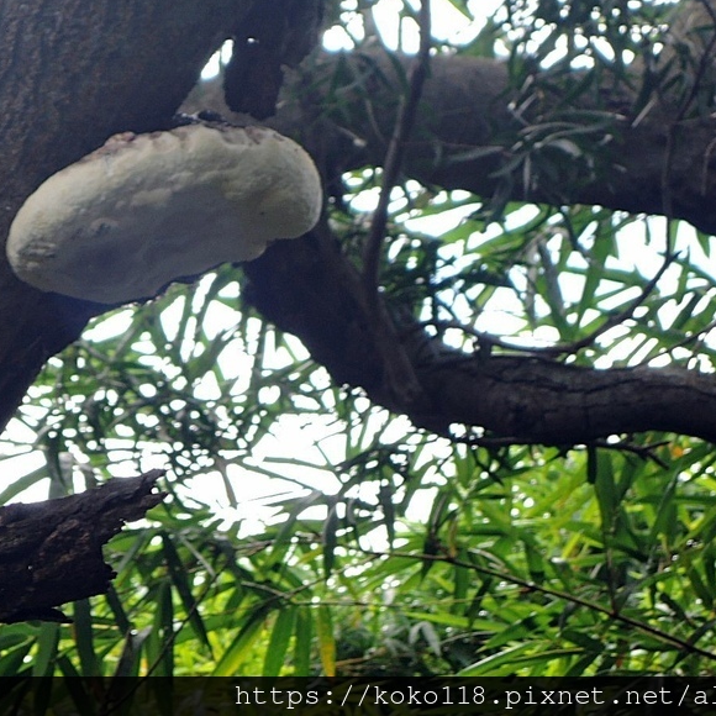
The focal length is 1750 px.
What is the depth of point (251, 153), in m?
1.03
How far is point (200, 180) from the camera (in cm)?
101.8
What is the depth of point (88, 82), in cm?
107.8
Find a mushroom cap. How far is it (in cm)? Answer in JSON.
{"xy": [163, 210], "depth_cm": 102.6}
